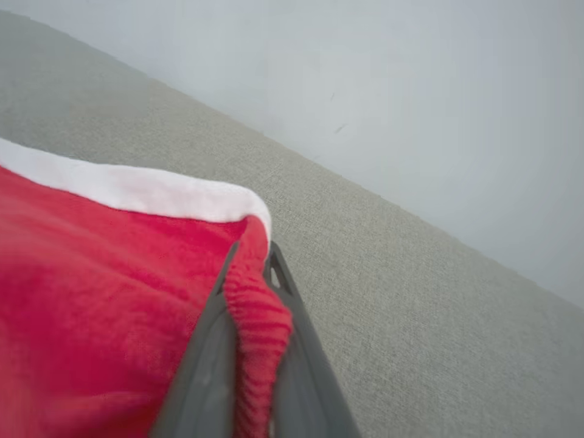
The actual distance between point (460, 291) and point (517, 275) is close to 12 cm.
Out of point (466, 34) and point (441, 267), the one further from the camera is point (466, 34).
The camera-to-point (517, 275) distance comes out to 32 cm.
